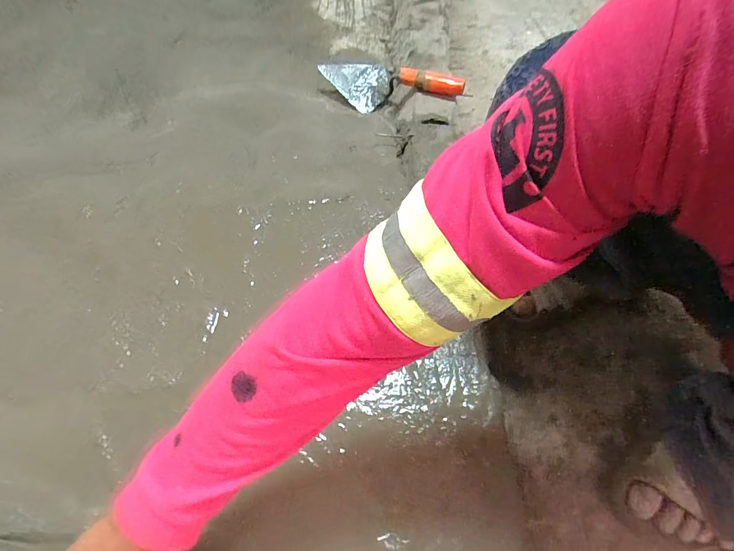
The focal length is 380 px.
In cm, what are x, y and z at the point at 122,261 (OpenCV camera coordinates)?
(-36.7, -2.1, 56.1)

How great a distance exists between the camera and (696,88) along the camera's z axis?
0.429 ft

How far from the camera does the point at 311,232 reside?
0.588 metres

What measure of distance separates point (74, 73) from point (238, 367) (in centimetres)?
102.6

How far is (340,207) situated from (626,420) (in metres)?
0.503

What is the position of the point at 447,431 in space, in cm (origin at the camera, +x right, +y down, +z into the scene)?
(9.3, 18.1, 43.7)

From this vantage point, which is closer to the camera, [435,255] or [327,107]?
[435,255]

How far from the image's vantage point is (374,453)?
0.424 metres

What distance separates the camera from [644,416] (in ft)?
1.604

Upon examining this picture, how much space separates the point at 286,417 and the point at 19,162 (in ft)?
2.708

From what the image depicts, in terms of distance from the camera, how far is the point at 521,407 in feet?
1.666

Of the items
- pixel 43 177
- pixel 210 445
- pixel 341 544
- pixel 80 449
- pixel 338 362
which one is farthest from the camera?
pixel 43 177

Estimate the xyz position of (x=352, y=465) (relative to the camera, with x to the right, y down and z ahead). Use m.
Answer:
(-0.016, 0.210, 0.416)

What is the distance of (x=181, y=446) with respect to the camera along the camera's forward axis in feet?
0.866

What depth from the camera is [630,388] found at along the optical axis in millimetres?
506

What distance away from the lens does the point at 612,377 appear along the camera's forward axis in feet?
1.685

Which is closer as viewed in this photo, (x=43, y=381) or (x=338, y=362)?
(x=338, y=362)

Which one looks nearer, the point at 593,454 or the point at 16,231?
the point at 593,454

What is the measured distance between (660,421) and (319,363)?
0.499 metres

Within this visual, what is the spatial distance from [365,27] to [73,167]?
2.586 ft

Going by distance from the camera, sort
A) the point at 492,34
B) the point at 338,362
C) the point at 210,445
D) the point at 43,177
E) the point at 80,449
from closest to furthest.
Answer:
1. the point at 338,362
2. the point at 210,445
3. the point at 80,449
4. the point at 43,177
5. the point at 492,34

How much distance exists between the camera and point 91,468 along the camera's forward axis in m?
0.417

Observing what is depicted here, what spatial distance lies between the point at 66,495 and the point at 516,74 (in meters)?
0.611
